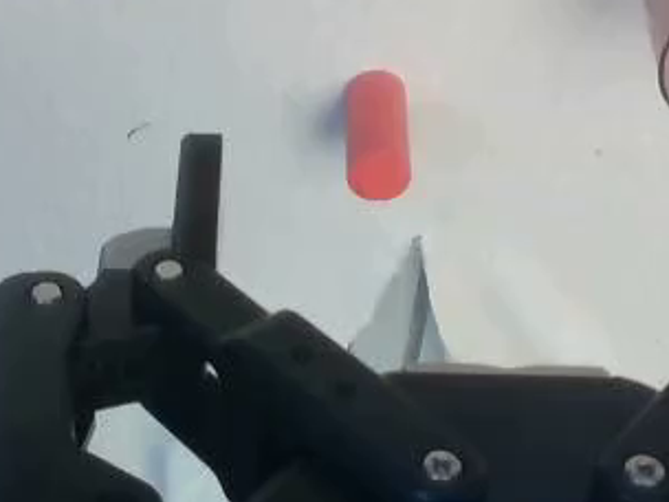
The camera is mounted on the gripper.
- Tell me the distance from the camera to the point at [284, 289]. (Unit: cm) No need to be exact. Reply in plain English.
- It's roughly 73 cm from the lens.
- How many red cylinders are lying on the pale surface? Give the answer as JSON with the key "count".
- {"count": 1}
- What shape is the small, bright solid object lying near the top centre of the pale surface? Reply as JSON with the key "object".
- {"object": "cylinder"}
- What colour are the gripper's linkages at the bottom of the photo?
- Black
- The point at [370, 80] is how far from the camera, in cm? No need to be exact. Reply in plain English.
- About 63 cm.
- distance from camera to the red cylinder at pixel [375, 131], in cm? No need to be exact. Reply in plain English.
- Around 60 cm.
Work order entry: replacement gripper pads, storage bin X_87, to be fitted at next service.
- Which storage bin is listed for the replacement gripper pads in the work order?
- The replacement gripper pads are listed in storage bin X_87.
